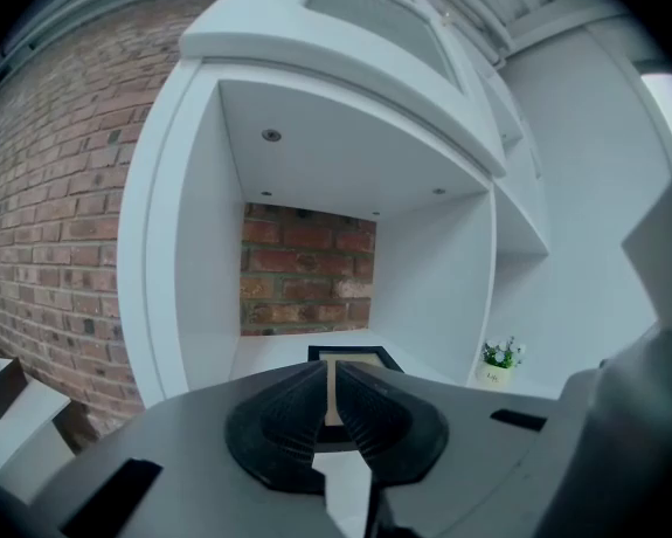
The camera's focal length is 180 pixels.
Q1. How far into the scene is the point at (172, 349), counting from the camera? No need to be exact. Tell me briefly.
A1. 6 centimeters or so.

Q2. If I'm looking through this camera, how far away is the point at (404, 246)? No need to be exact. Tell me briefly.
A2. 28 centimeters or so.

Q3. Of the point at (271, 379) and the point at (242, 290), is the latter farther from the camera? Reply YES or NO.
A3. YES.

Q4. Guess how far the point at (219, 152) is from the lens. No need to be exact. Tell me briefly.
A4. I'd estimate 9 centimeters.

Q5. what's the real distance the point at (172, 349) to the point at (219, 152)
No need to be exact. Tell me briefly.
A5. It comes to 12 centimeters.

